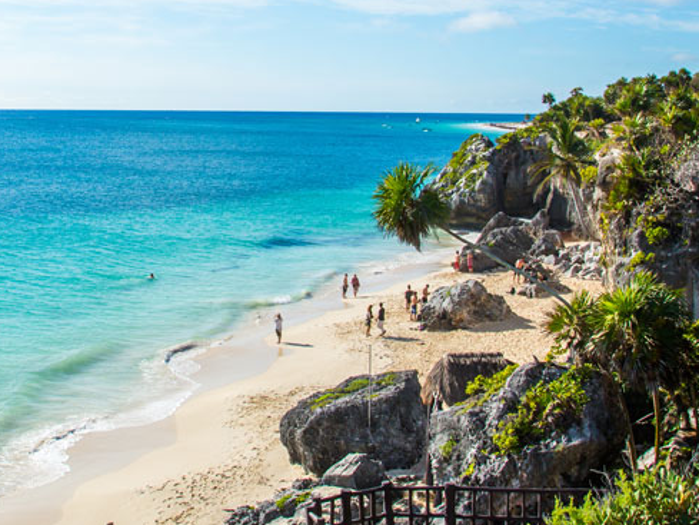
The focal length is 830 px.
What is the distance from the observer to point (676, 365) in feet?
59.2

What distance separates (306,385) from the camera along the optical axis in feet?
109

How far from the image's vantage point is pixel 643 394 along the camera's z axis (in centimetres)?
2001

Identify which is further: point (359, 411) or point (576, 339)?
point (359, 411)

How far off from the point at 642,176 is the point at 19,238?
49.1 metres

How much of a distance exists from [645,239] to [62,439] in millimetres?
21394

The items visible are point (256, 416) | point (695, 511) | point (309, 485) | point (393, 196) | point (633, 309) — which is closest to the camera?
point (695, 511)

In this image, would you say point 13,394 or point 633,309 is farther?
point 13,394

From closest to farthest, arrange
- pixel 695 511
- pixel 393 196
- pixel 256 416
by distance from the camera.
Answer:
pixel 695 511
pixel 393 196
pixel 256 416

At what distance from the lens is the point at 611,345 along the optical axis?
18.1 m

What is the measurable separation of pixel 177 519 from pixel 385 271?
121ft

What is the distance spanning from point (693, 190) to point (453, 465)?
657 inches

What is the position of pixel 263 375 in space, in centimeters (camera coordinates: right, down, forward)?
(-366, 471, 3492)

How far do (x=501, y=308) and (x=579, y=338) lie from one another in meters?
23.0

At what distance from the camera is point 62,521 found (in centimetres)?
2257

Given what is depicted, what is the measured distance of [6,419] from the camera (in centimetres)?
2921

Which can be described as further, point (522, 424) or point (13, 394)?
point (13, 394)

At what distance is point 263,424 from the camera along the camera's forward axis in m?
28.9

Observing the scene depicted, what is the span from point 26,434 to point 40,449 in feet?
5.04

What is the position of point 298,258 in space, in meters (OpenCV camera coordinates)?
(-3.91, -0.34, 61.40)

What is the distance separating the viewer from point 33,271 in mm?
52290

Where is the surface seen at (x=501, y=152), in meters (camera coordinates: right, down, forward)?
(12.55, -9.33, 71.31)

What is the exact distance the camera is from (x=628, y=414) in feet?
63.0
